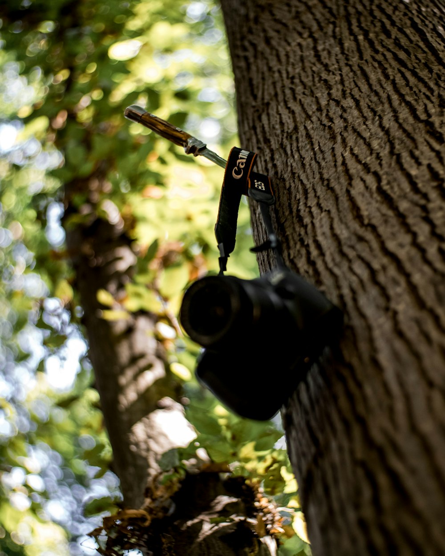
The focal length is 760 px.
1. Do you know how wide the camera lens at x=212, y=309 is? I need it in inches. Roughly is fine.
Just about 3in.
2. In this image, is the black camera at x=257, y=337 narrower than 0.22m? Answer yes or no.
yes
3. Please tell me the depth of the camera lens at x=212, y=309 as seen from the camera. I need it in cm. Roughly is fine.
About 79cm.
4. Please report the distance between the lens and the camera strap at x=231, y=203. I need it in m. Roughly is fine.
Around 0.99m.
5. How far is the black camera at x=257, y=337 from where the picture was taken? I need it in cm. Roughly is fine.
Close to 76cm.
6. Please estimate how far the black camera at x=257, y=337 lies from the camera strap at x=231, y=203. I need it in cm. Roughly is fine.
About 28cm.
